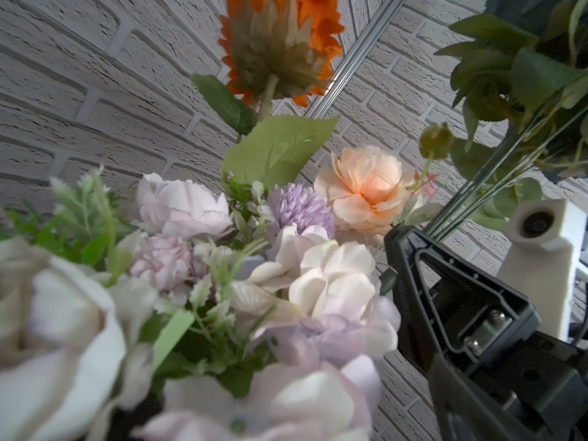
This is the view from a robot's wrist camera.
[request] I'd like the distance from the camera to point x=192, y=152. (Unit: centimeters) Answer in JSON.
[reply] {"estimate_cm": 51.9}
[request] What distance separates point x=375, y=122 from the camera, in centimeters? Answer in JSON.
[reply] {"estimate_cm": 63.4}
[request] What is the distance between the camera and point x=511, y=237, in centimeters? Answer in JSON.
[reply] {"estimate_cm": 16.9}
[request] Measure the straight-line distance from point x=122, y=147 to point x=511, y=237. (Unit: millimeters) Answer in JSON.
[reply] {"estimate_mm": 513}
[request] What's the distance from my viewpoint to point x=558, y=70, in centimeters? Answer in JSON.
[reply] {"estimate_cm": 11.3}
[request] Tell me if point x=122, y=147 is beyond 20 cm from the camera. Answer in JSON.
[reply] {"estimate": true}
